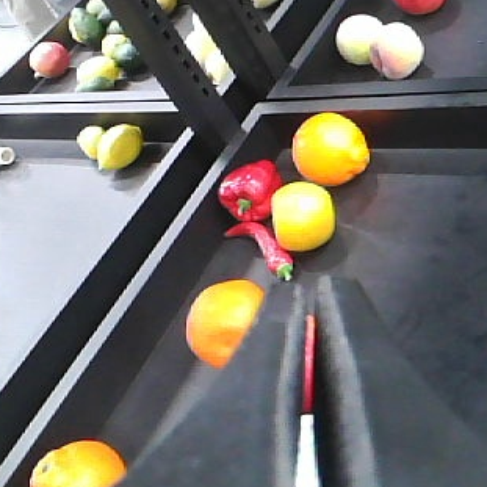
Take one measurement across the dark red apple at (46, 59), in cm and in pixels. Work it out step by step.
True size ≈ 8.1 cm
Opposite edges: (28, 59), (69, 59)
Size in pixels = 69 - 28 = 41 px
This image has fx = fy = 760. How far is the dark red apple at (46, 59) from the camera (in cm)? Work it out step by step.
Distance from the camera = focal length × true size / size in pixels = 760 × 8.1 / 41 = 150.1 cm
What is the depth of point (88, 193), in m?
1.23
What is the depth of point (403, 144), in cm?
97.2
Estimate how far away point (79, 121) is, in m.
1.33
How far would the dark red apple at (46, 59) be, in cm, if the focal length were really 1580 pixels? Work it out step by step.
Distance from the camera = focal length × true size / size in pixels = 1580 × 8.1 / 41 = 312.1 cm
